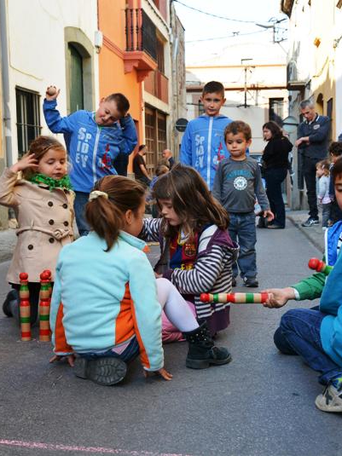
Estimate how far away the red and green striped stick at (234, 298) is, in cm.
312.7
